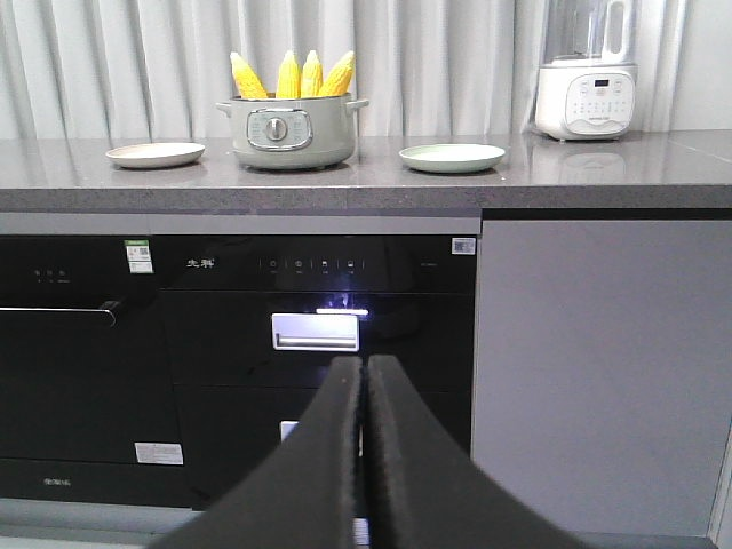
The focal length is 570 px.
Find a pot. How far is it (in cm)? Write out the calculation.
Position in the image: (280, 134)
Opposite edges: (232, 134), (353, 130)
Size in the image = √((353 − 232)² + (134 − 130)²) = 121 px
True size ≈ 23.0 cm
Depth = focal length × true size ÷ size in the image = 570 × 23.0 ÷ 121 = 108.3 cm
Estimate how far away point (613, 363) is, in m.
1.02
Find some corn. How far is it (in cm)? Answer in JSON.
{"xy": [249, 86], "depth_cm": 111.8}
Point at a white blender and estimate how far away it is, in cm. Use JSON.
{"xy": [586, 96], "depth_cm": 126.0}
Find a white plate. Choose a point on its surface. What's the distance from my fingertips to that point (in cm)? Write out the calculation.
Where the fingertips would meet: at (364, 399), depth ≈ 12.0 cm
White plate: at (141, 157), depth ≈ 111.8 cm
Ahead = object depth − fingertip depth = 111.8 − 12.0 = 99.8 cm
Right of the fingertips ≈ -43.6 cm
Down from the fingertips ≈ -22.6 cm
Straight-line distance = √(ahead² + right² + down²) = √(99.8² + (-43.6)² + (-22.6)²) = 111.2 cm
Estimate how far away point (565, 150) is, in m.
1.21
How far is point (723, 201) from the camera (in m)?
0.89
